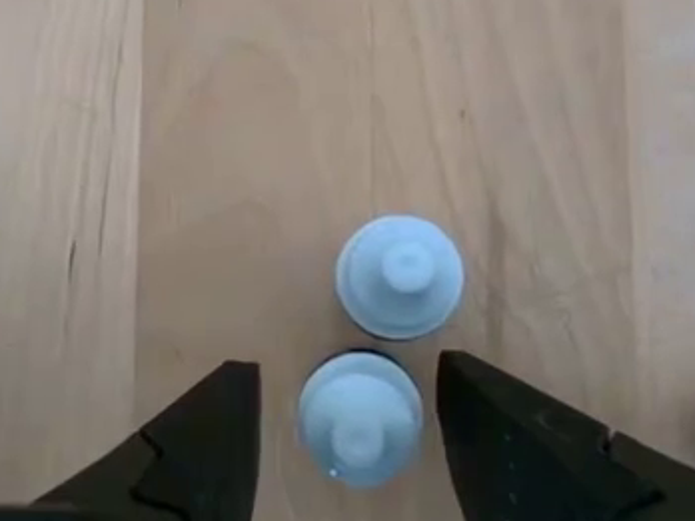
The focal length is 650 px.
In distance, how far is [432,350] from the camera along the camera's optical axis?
4.70 inches

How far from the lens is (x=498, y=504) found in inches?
3.36

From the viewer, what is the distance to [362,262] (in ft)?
0.267

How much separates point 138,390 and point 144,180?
0.132 ft

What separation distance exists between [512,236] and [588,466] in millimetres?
58

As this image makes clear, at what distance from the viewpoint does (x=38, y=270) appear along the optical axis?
0.397 feet

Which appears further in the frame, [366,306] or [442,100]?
[442,100]

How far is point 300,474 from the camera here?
0.118 m

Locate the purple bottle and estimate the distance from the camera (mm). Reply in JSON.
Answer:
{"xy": [360, 420], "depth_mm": 79}

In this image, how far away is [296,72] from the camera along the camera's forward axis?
0.123 m

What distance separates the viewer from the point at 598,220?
12.1cm

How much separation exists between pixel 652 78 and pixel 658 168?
17 millimetres

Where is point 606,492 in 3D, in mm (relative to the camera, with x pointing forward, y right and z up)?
(64, 25, -22)

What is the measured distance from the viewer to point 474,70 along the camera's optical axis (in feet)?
0.403

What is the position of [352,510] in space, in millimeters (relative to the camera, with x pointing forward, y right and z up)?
(117, 1, -45)

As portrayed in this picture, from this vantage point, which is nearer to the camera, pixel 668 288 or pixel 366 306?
pixel 366 306

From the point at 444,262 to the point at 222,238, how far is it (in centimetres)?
5.3
